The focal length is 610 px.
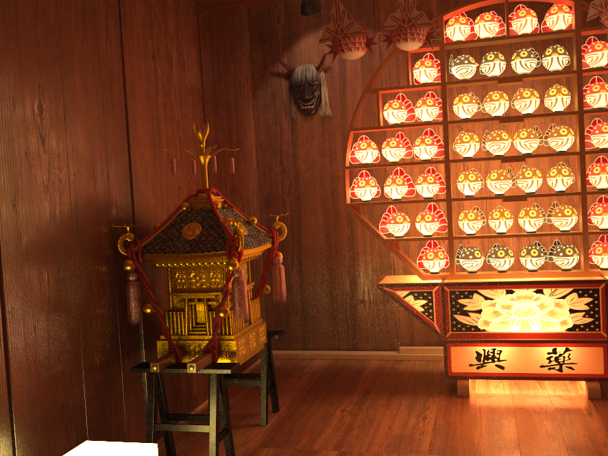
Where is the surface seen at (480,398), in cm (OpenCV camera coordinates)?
(95, 92, 324)

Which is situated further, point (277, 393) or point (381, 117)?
point (381, 117)

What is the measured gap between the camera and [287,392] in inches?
141

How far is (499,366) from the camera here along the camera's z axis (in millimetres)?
3276

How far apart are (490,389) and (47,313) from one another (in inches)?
91.8

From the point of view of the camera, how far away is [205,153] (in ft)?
9.26

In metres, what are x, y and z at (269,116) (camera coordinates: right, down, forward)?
(-0.25, -0.79, 4.35)

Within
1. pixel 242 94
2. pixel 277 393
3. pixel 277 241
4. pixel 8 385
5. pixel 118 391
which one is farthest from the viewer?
pixel 242 94

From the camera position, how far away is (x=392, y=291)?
3420mm

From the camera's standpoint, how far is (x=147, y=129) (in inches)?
118

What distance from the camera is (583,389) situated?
3.23 metres

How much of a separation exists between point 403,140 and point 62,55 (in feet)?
6.28

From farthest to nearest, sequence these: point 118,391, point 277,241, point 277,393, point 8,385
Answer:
point 277,393 > point 277,241 > point 118,391 > point 8,385

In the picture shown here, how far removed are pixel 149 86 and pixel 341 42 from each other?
103 cm

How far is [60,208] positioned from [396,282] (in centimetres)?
206

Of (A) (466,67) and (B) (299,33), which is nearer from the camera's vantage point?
(A) (466,67)

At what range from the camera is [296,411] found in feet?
10.7

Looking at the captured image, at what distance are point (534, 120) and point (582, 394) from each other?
5.68 feet

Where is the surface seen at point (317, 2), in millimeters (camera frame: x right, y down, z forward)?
(80, -1373, 3675)

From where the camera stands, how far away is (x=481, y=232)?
13.1 feet

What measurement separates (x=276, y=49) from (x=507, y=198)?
1987 millimetres

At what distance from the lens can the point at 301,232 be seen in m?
4.34

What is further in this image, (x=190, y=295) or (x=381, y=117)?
(x=381, y=117)
